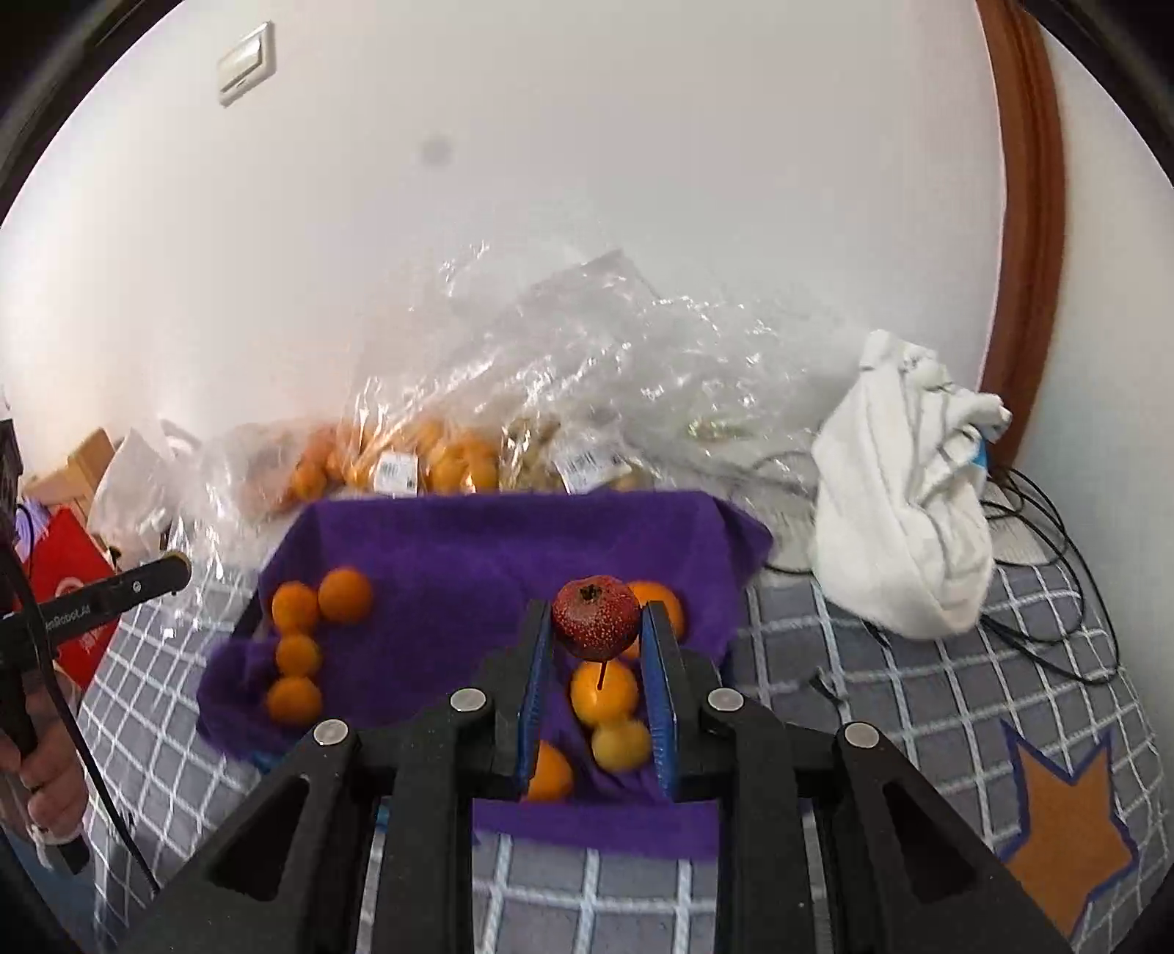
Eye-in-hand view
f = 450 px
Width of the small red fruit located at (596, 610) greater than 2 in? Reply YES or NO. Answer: NO
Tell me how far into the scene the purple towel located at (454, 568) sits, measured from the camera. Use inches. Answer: 12.3 in, roughly.
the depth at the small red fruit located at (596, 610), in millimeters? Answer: I'd say 113 mm.
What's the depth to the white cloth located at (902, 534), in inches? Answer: The depth is 8.1 in.
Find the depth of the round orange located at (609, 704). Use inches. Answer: About 7.9 in.
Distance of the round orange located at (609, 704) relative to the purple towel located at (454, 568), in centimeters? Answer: It comes to 16.3 cm.
